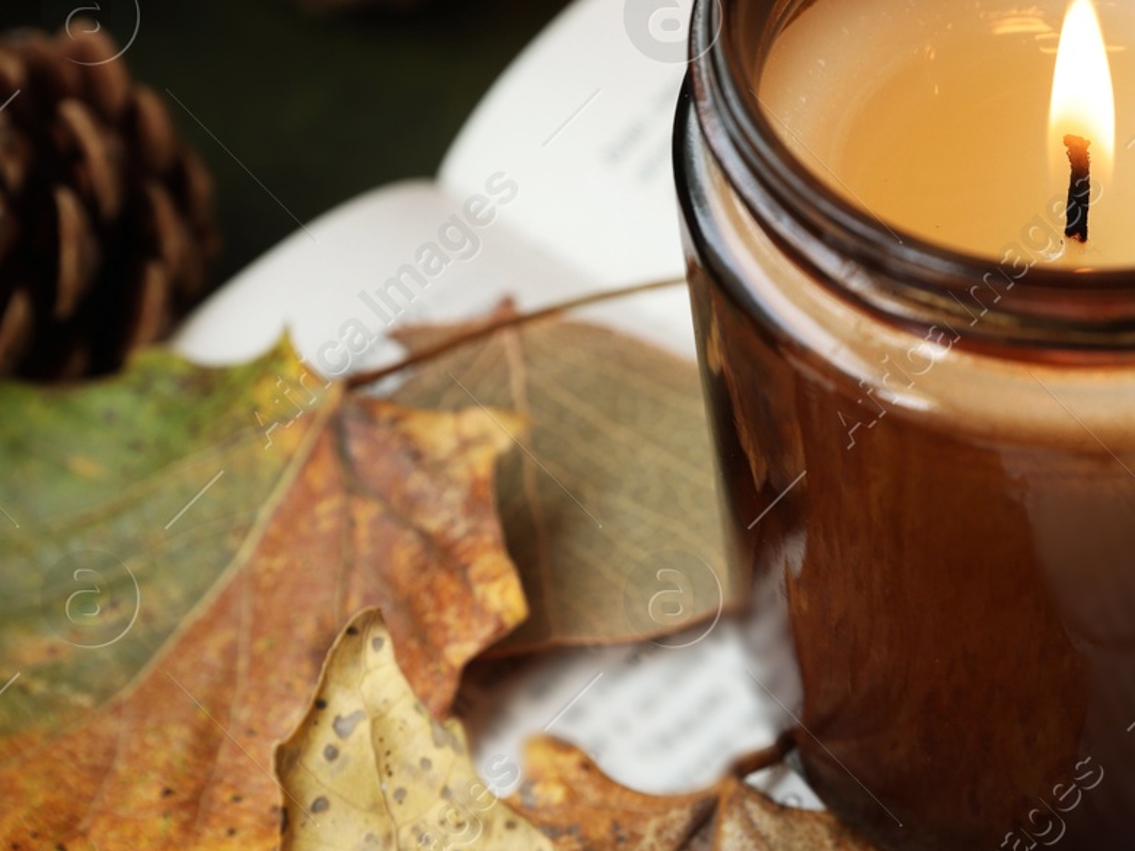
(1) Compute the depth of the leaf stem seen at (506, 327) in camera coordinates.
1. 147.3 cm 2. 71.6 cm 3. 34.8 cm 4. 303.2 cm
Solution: 3.
